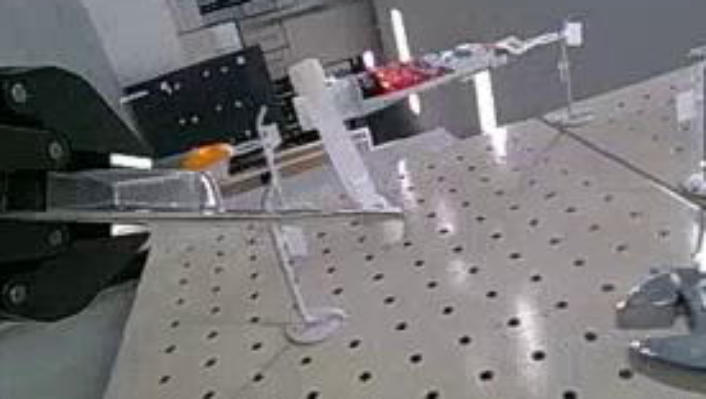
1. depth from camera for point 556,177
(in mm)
I'd say 436 millimeters.
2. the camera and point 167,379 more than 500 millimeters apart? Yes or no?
no
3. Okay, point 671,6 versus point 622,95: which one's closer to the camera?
point 622,95
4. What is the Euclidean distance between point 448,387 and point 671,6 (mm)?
approx 2234 millimeters
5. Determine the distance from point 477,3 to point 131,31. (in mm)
The distance is about 2572 millimeters.
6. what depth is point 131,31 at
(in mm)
4233 millimeters or so.
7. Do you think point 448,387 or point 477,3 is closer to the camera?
Point 448,387 is in front.
